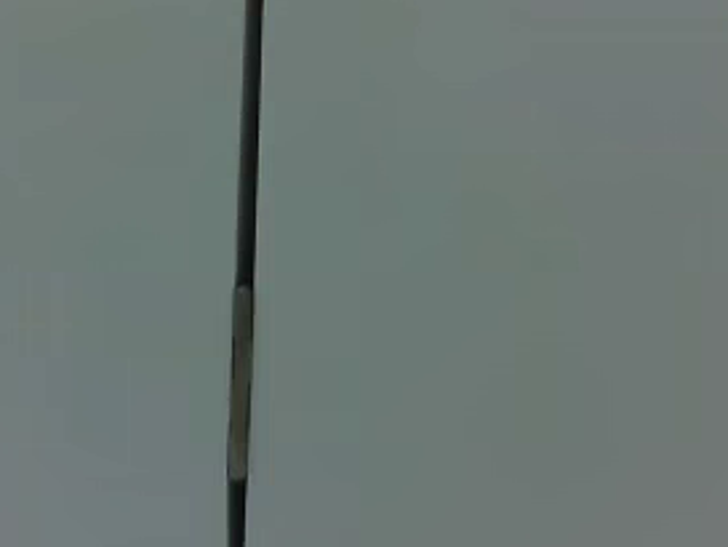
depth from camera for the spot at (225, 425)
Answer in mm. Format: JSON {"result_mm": 369}
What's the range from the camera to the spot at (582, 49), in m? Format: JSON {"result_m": 0.345}
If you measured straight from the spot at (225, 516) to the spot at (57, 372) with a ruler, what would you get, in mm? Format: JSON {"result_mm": 51}
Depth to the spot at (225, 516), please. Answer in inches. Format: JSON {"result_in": 14.7}
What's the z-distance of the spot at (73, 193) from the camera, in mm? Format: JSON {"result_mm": 362}
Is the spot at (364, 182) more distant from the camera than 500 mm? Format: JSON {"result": false}
